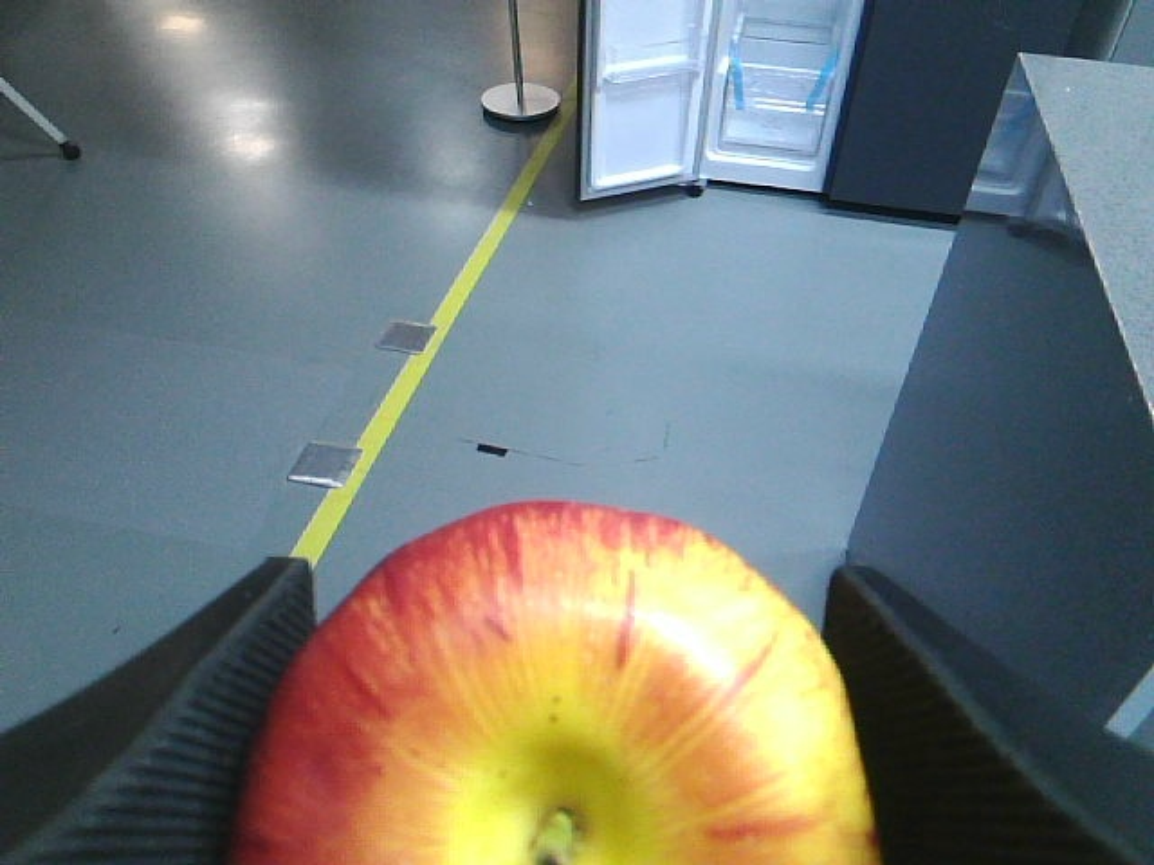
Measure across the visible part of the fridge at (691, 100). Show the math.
True span ~ 73.4 cm
Opposite edges: (581, 100), (841, 100)
Apparent span = 841 - 581 = 260 px
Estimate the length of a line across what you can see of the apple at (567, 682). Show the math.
True span ~ 6.0 cm
Opposite edges: (282, 682), (841, 682)
Apparent span = 841 - 282 = 559 px
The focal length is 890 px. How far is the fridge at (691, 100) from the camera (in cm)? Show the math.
Depth = focal length * true span / apparent span = 890 * 73.4 / 260 = 251.3 cm
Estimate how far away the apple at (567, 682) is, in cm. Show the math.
Depth = focal length * true span / apparent span = 890 * 6.0 / 559 = 9.6 cm
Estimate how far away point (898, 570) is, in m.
1.210
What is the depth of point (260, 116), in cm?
303.4
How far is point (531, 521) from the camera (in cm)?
10.1
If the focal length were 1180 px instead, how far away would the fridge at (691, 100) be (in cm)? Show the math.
Depth = focal length * true span / apparent span = 1180 * 73.4 / 260 = 333.1 cm
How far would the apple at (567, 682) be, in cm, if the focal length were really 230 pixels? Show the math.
Depth = focal length * true span / apparent span = 230 * 6.0 / 559 = 2.5 cm
